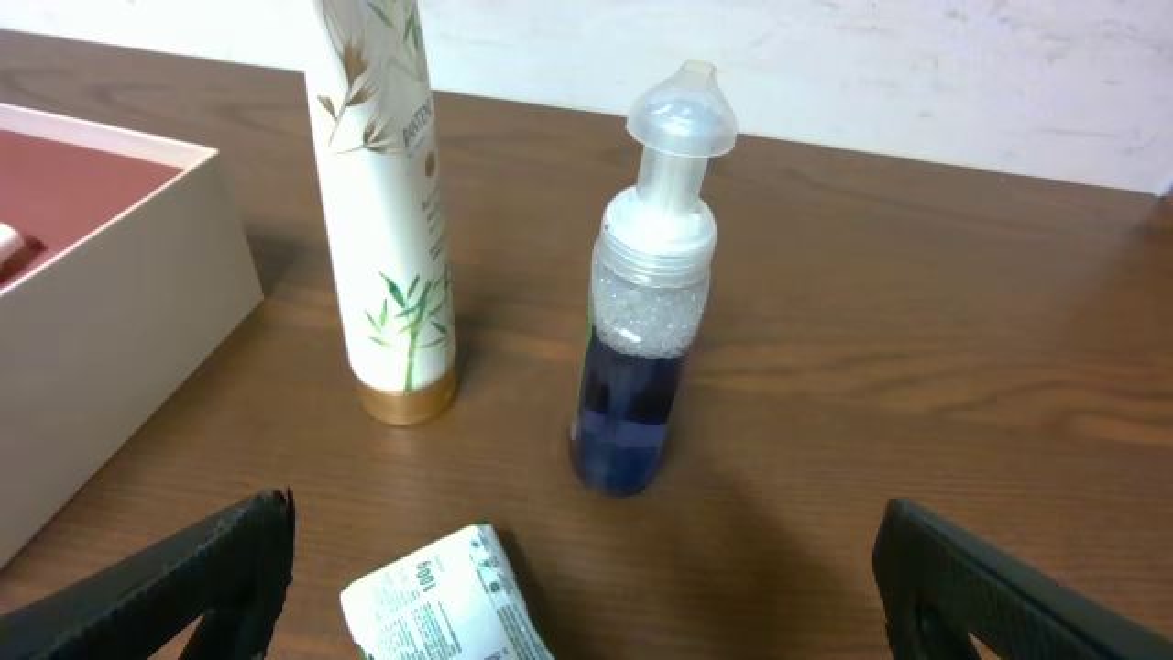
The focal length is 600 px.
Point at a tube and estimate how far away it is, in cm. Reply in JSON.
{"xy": [389, 202], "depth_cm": 20.7}
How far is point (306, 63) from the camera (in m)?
0.173
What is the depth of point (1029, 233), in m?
0.500
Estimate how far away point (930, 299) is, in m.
0.414
